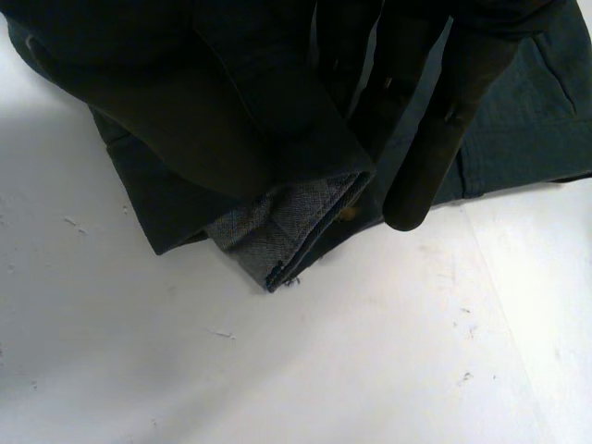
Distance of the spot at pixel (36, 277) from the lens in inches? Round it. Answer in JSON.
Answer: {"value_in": 4}
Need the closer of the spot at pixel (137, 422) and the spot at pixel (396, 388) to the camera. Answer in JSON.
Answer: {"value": "spot at pixel (137, 422)"}
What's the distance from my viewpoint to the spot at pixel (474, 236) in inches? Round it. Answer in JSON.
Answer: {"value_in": 9}
